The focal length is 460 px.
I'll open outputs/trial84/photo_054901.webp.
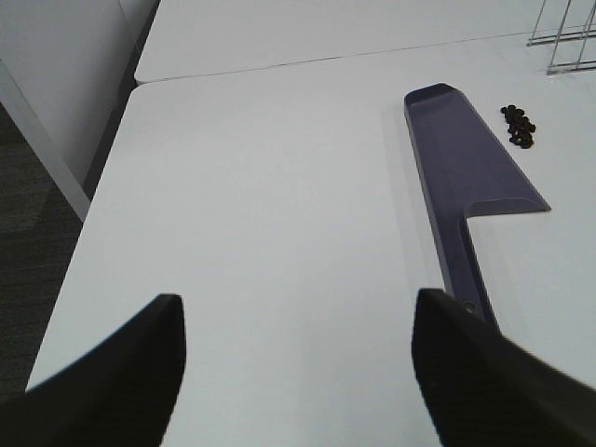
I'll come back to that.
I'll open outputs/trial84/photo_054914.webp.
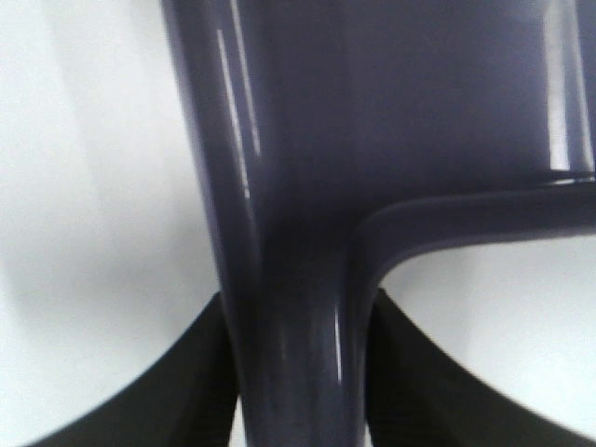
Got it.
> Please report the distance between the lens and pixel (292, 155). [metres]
0.128 m
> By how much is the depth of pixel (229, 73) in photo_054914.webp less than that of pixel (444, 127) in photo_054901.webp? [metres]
0.433 m
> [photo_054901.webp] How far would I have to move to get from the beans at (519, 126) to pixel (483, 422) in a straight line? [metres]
0.534 m
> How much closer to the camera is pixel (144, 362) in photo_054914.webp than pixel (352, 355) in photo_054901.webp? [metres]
0.229 m
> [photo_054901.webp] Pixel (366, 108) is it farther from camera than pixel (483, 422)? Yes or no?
yes
